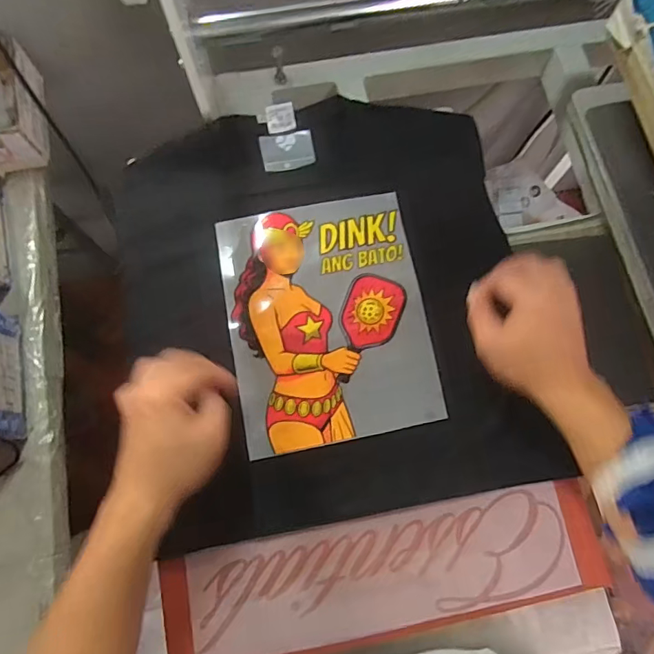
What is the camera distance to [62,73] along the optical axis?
0.76 meters

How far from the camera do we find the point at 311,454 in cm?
45.5

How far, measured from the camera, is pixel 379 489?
1.483ft

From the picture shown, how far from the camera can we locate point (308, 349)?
48.1 centimetres

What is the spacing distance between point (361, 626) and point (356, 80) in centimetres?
70.4

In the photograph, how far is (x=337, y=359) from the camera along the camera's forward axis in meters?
0.48

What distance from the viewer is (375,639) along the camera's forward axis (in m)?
0.43

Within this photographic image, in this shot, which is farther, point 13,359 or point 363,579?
point 13,359

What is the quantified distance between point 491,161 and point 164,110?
2.727ft

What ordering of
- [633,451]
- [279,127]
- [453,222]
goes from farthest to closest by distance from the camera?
1. [279,127]
2. [453,222]
3. [633,451]

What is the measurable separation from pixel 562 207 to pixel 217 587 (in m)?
1.04

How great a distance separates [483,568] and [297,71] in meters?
0.69

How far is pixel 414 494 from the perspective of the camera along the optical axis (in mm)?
451

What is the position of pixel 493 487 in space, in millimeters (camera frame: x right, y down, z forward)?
(157, 151, 448)

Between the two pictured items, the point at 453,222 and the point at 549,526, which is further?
the point at 453,222

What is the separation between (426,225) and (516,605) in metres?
0.37

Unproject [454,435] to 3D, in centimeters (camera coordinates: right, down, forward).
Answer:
(12.3, 10.5, 46.0)

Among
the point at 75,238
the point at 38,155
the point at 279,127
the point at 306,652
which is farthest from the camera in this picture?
the point at 75,238

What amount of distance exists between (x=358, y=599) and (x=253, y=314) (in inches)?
11.23

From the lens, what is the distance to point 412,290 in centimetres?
49.5

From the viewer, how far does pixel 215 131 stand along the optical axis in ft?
1.79

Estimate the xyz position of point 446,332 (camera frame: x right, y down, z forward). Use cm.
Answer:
(12.1, 0.5, 48.1)
